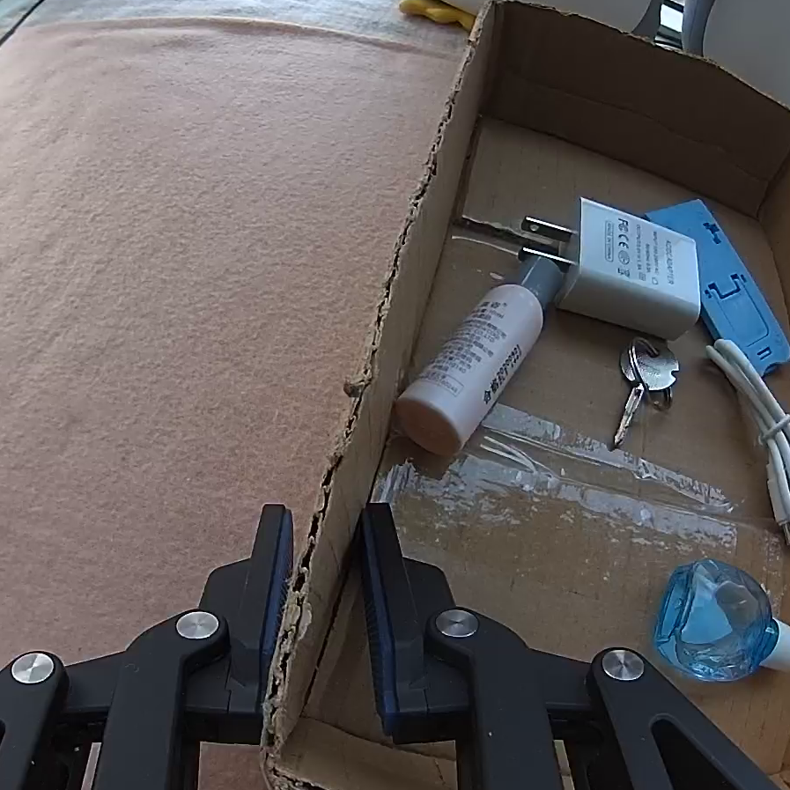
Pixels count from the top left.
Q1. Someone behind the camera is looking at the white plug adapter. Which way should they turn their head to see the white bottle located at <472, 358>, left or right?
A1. Left

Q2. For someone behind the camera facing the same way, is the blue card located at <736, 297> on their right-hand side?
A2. Yes

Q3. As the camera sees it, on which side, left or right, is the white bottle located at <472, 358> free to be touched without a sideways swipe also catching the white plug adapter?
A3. Left

